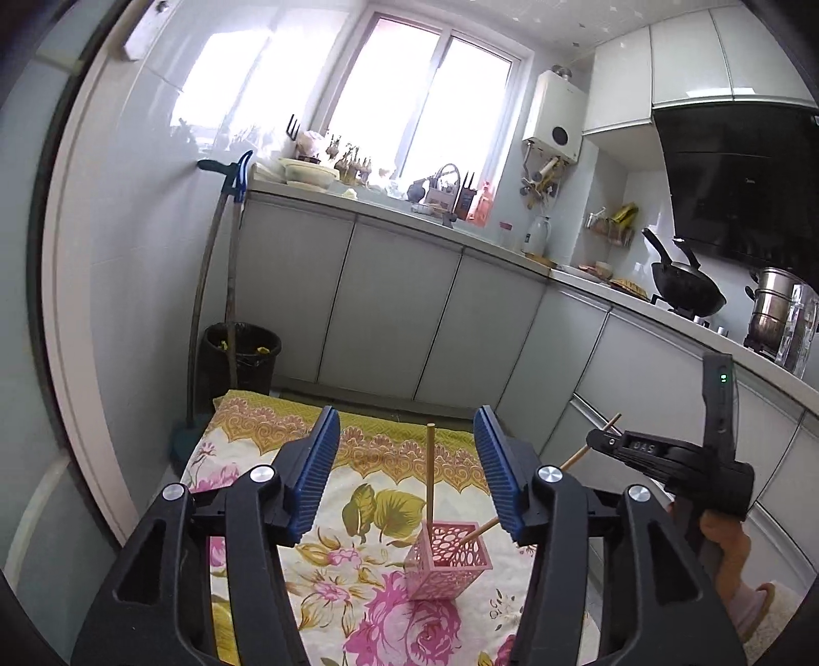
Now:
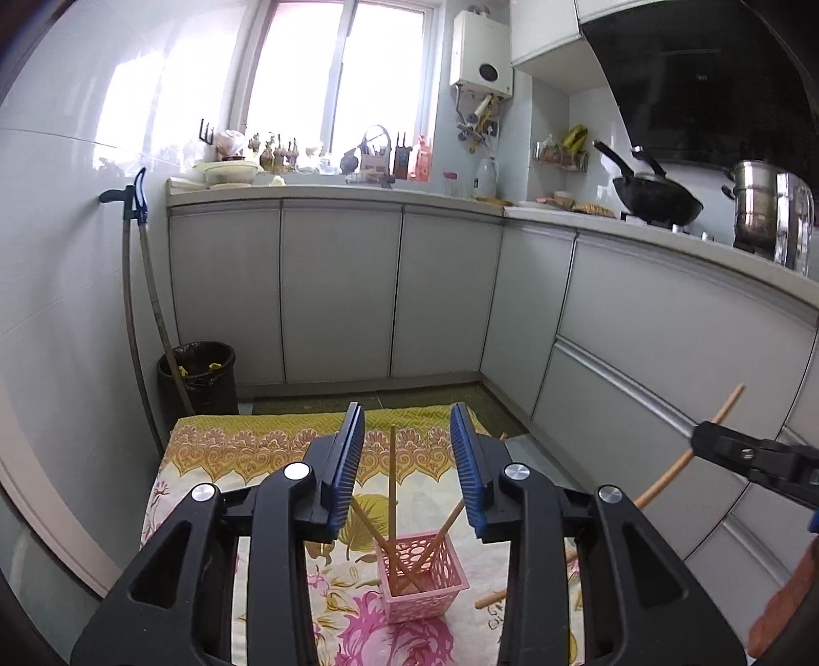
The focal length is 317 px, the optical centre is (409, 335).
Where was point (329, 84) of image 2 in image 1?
[412, 111]
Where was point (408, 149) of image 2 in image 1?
[473, 192]
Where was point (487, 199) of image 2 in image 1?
[534, 255]
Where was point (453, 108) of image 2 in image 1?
[521, 162]
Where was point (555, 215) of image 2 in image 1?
[594, 286]
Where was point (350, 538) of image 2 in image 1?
[384, 525]
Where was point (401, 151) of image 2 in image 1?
[465, 192]
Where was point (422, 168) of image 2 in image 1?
[481, 213]
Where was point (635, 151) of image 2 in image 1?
[676, 241]
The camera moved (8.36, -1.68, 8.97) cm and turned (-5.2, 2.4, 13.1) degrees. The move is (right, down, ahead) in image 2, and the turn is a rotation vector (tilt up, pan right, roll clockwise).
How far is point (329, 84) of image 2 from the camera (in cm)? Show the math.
In image 1: (412, 111)
Lens distortion: too large to triangulate
Estimated depth: about 127.5 cm
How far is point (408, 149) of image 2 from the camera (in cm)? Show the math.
In image 1: (473, 192)
Lens distortion: too large to triangulate
Estimated depth: about 142.5 cm
